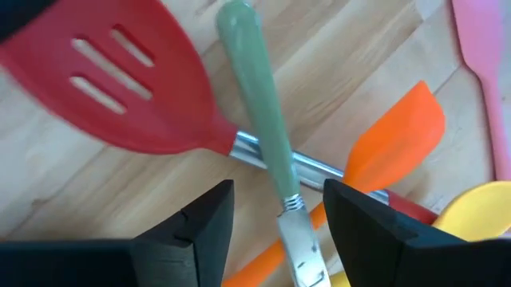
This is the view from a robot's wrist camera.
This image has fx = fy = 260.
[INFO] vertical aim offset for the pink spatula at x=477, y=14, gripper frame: 8.1cm up.
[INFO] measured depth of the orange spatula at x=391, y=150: 14.1cm.
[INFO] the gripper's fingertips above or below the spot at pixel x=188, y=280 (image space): Above.
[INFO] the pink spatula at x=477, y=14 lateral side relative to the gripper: Right.
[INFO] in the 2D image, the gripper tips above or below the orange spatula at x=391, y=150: Below.
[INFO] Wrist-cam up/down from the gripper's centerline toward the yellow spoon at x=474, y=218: Down.
